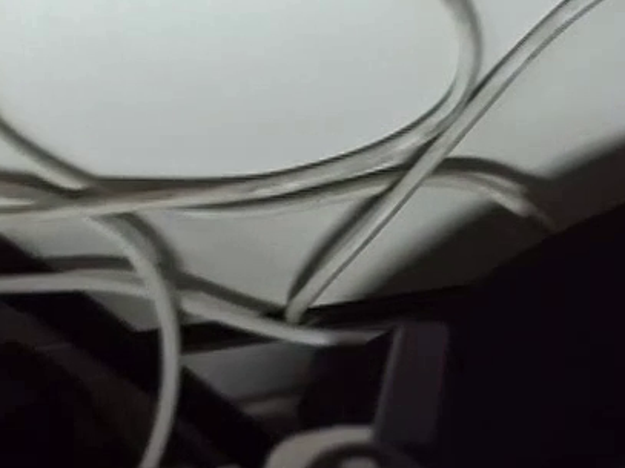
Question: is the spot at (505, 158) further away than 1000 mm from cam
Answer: No.

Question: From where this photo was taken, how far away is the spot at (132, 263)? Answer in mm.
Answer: About 550 mm.

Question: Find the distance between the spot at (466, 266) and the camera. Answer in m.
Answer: Somewhere near 0.56 m.

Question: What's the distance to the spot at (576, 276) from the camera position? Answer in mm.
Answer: I'd say 488 mm.

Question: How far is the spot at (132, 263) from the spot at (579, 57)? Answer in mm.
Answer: About 228 mm apart.

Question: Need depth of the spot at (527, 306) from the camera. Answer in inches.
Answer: About 19 in.

